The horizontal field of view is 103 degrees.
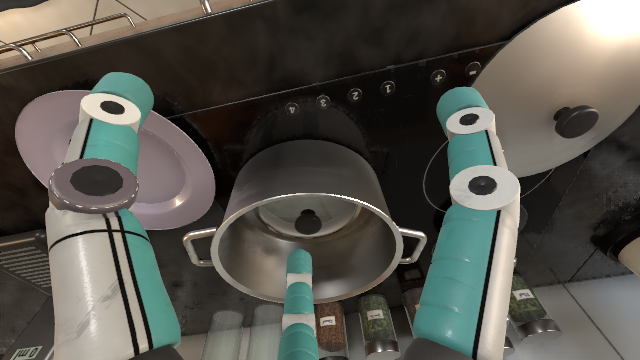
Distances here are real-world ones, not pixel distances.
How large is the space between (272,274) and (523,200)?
45.8 centimetres

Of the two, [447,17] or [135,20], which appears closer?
[447,17]

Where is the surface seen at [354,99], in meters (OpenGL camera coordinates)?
(0.043, 0.100, -0.318)

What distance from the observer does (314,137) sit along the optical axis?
352mm

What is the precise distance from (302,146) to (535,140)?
0.316 m

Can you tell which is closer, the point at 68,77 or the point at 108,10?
the point at 68,77

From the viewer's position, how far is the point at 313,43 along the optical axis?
0.282m

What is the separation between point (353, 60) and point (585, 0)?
23.7 cm

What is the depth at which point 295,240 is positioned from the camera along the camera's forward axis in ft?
1.613

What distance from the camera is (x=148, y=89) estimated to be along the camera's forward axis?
0.290ft

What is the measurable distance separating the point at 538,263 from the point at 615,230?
0.154 metres

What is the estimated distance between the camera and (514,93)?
0.306 metres

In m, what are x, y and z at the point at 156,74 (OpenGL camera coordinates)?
(-0.188, 0.121, -0.295)

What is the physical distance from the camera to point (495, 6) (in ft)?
0.880

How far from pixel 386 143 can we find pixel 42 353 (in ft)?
2.180

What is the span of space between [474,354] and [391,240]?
324mm

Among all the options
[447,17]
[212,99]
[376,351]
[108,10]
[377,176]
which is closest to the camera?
[447,17]

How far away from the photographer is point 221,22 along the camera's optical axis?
265 mm

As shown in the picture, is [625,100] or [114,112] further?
[625,100]

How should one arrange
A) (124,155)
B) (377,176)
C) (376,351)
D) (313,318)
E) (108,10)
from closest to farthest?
(124,155)
(313,318)
(377,176)
(376,351)
(108,10)

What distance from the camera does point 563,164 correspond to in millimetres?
406

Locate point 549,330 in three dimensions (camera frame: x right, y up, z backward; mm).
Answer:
(484, -317, -541)

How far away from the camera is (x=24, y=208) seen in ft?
1.371
